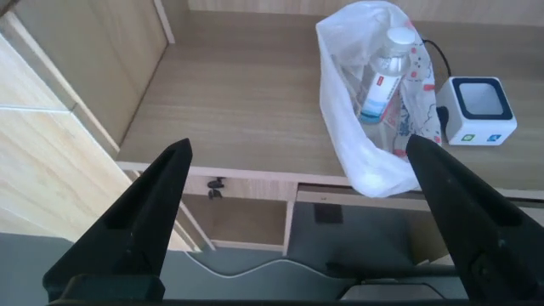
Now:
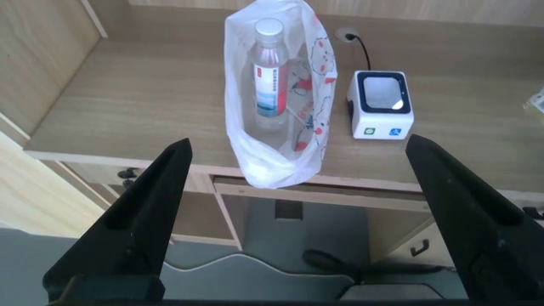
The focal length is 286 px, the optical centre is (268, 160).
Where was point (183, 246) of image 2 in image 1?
[227, 252]
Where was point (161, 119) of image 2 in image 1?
[249, 127]
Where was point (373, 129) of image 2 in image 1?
[472, 135]
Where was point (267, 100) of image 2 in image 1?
[375, 108]
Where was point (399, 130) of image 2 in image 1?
[499, 136]
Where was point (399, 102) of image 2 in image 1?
[499, 108]
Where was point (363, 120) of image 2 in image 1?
[465, 126]
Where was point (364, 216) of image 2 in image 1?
[404, 219]
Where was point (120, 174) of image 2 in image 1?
[209, 184]
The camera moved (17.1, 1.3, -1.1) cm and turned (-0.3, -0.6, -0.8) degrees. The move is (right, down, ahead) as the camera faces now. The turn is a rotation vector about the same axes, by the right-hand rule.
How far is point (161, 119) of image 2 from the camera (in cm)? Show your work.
In image 1: (249, 127)
Lens distortion: small
Without the rotation = (249, 127) rotated by (0.3, 0.6, 0.8) degrees = (252, 125)
Disparity in x = 252 − 161 = 91 px
Pixels from centre = 252 − 268 = -16 px
Depth = (focal length × move right − pixels from centre × move ahead) ÷ disparity = (286 × 17.1 − (-16) × (-1.1)) ÷ 91 = (4890.6 − 17.6) ÷ 91 = 4873 ÷ 91 = 53.5 cm
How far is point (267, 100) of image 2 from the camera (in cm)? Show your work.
In image 1: (375, 108)
Lens distortion: small
Without the rotation = (375, 108) rotated by (0.3, 0.6, 0.8) degrees = (379, 108)
Disparity in x = 379 − 267 = 112 px
Pixels from centre = 379 − 268 = 111 px
Depth = (focal length × move right − pixels from centre × move ahead) ÷ disparity = (286 × 17.1 − 111 × (-1.1)) ÷ 112 = (4890.6 − (-122.1)) ÷ 112 = 5012.7 ÷ 112 = 44.8 cm
